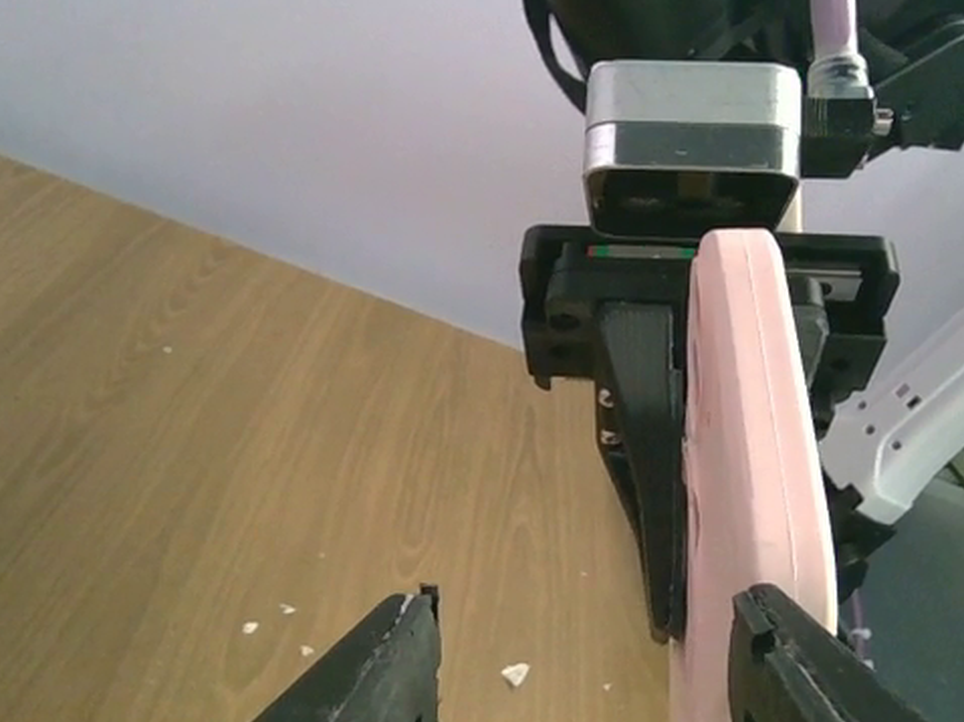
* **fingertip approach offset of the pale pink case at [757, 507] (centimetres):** 1.1
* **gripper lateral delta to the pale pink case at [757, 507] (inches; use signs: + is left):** -0.9
